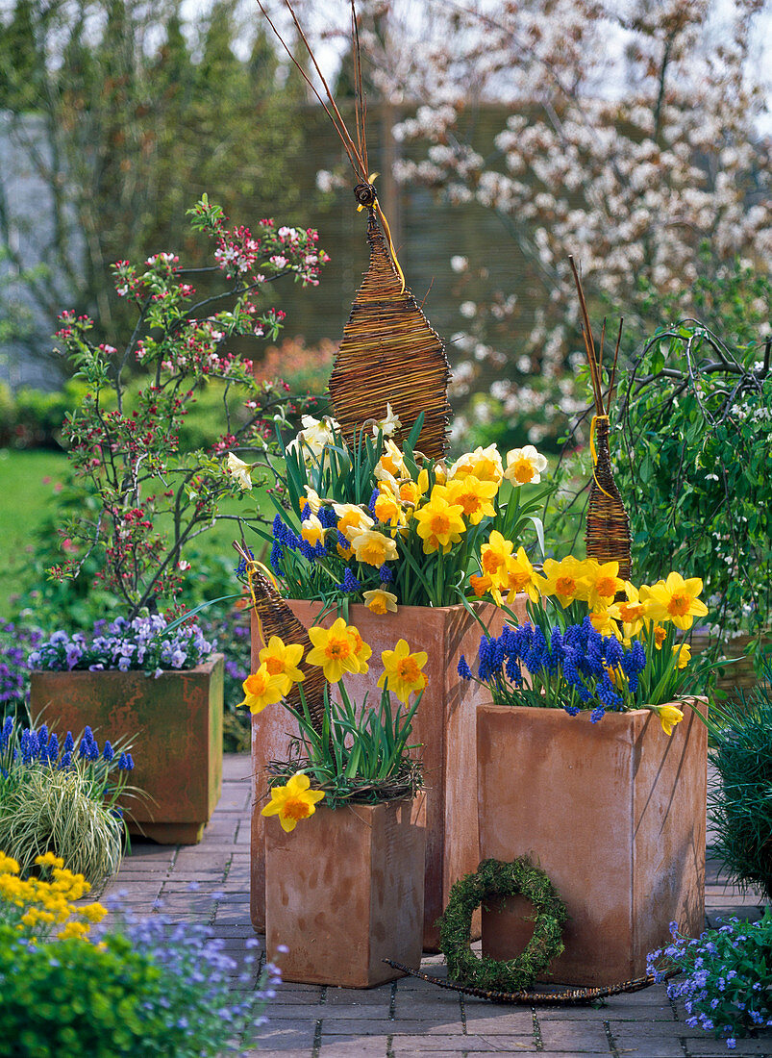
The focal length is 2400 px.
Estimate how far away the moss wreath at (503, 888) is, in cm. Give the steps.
Edges: (502, 860), (502, 992)
Physical size ≈ 30.1 cm
Size in the image = 992 - 860 = 132 px
Depth = focal length · physical size / size in the image = 2400 · 30.1 / 132 = 547.3 cm
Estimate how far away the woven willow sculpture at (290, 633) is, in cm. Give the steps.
Edges: (254, 564), (318, 731)
Physical size ≈ 43.2 cm
Size in the image = √((318 - 254)² + (731 - 564)²) = 179 px
Depth = focal length · physical size / size in the image = 2400 · 43.2 / 179 = 579.2 cm
